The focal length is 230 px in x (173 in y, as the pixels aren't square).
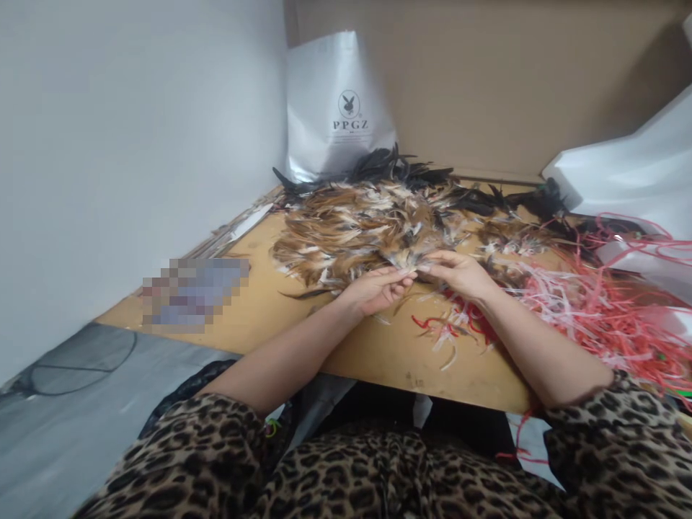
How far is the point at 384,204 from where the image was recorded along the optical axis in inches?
16.27

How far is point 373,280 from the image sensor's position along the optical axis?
0.32 meters

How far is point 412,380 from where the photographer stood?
297 mm

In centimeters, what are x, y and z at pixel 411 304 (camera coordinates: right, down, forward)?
(11.3, 10.2, 37.8)

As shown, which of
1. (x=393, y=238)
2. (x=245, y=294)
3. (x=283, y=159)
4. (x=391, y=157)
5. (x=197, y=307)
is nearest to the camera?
(x=393, y=238)

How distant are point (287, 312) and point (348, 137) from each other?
0.51 m

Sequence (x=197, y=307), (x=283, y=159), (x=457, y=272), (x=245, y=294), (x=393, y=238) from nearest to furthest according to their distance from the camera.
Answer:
(x=457, y=272) < (x=393, y=238) < (x=197, y=307) < (x=245, y=294) < (x=283, y=159)

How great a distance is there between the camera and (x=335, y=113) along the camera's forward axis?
0.47 metres

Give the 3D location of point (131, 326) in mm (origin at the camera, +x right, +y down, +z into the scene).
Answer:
(-323, 136, 383)

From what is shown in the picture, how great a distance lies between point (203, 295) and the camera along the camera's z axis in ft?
1.37

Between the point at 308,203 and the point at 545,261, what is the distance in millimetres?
528

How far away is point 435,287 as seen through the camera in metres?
0.39

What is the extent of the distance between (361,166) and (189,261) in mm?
480

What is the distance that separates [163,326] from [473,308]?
1.591 ft

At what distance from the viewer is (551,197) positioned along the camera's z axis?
22.14 inches

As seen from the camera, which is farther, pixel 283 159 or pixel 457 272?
pixel 283 159

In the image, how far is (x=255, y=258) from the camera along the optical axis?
1.521 feet

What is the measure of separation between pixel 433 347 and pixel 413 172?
563mm

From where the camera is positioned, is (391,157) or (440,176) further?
(440,176)

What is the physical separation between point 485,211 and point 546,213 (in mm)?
165

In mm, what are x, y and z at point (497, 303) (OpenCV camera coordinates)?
(200, 77, 282)

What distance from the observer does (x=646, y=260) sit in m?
0.34

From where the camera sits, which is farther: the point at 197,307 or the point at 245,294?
the point at 245,294
